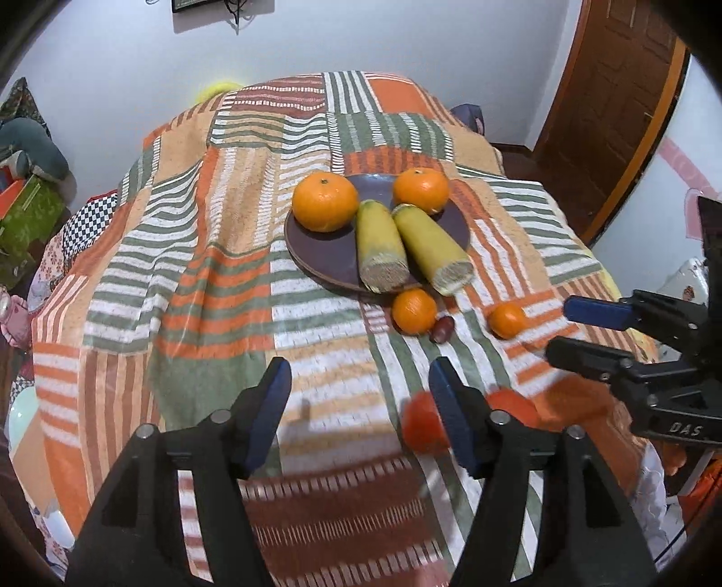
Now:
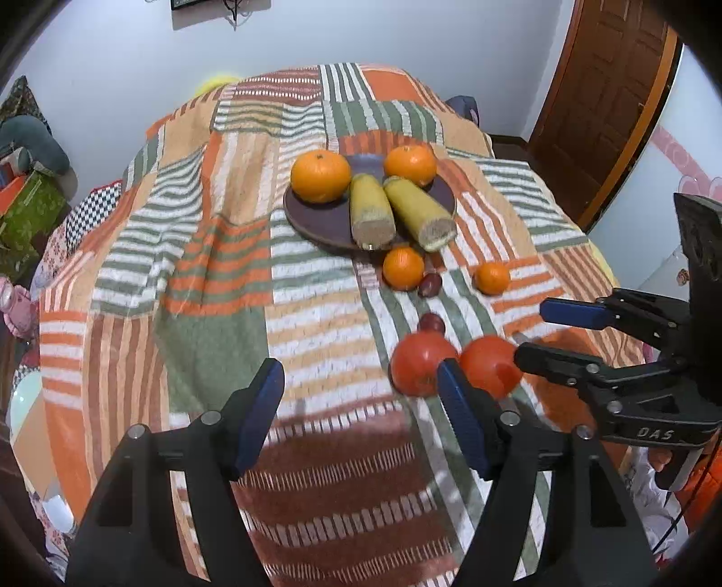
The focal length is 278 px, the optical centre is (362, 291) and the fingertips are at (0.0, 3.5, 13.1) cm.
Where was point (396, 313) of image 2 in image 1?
[407, 362]
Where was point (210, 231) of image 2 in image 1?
[205, 264]
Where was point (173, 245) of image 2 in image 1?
[166, 278]
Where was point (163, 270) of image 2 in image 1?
[156, 307]
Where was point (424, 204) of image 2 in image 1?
[439, 241]
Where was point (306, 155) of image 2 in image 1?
[309, 178]
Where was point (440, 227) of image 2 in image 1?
[457, 270]
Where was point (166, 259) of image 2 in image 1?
[159, 295]
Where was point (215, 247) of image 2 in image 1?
[210, 281]
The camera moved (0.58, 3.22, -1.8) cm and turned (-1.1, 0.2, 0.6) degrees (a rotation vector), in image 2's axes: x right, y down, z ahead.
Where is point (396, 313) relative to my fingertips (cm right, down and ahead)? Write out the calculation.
In image 1: (407, 362)
Lens distortion: small
Without the rotation = (407, 362) rotated by (1.1, -0.2, -0.6) degrees = (407, 356)
Parallax in y = 356 - 313 = 43 px
Pixels from centre = 356 - 291 = 65 px
Depth = (focal length * move down - pixels from centre * move ahead) / parallax = (278 * 3.22 - 65 * (-1.8)) / 43 = (895.16 - (-117)) / 43 = 1012.16 / 43 = 23.5 cm
Right of the camera = (x - centre x) * depth / focal length = (396 - 362) * 23.5 / 278 = 2.9 cm
Down from the camera = (y - centre y) * depth / focal length = (313 - 291) * 23.5 / 278 = 1.9 cm
From the fingertips = (right, down, depth) - fingertips = (2.9, 1.9, 23.5) - (0.0, 3.5, 13.1) = (2.9, -1.6, 10.4) cm
Is that point where the fingertips would close? no
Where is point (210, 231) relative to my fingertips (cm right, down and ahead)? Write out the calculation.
In image 1: (205, 264)
Lens distortion: too large to triangulate
Estimated depth ~ 25.0 cm
Right of the camera ~ -15.6 cm
Down from the camera ~ -6.1 cm
From the fingertips = (right, down, depth) - fingertips = (-15.6, -6.1, 25.0) - (0.0, 3.5, 13.1) = (-15.6, -9.6, 11.9) cm
Is that point where the fingertips would close? no
